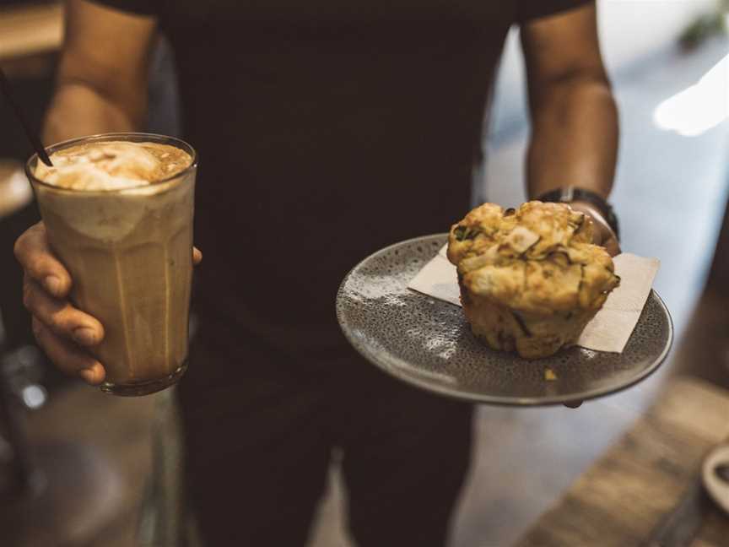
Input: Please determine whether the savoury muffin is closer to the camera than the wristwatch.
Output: Yes.
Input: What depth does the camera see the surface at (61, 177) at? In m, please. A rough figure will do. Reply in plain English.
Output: Around 0.56 meters.
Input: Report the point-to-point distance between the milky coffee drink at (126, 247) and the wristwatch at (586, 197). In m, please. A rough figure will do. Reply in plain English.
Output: Best guess: 0.32 meters.
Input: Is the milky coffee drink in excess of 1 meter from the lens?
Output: No.
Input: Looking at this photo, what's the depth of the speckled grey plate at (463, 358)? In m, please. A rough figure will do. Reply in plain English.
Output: Maybe 0.59 meters.
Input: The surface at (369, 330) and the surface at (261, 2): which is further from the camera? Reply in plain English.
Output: The surface at (261, 2), by depth.
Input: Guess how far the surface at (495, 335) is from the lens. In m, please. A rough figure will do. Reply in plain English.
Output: Maybe 0.60 meters.
